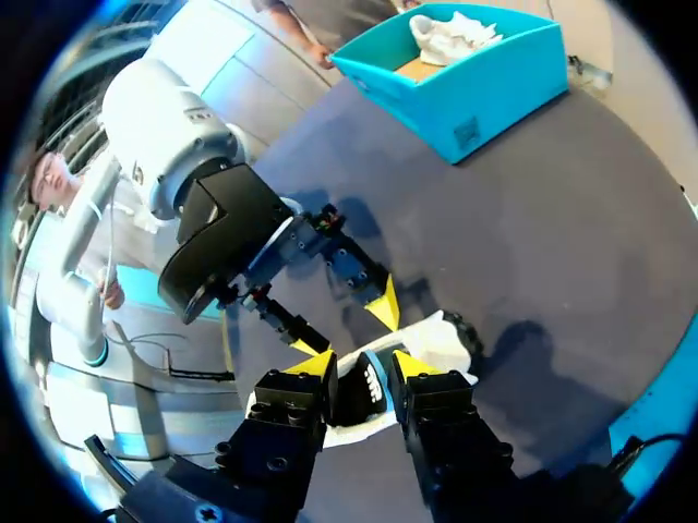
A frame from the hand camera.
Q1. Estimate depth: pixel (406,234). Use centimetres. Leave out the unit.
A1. 30.3

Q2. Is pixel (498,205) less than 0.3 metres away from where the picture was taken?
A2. Yes.

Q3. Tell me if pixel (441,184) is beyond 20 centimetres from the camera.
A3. Yes.

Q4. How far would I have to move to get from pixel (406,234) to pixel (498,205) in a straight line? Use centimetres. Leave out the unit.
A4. 13.0

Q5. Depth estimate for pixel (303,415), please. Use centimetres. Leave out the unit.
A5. 6.6

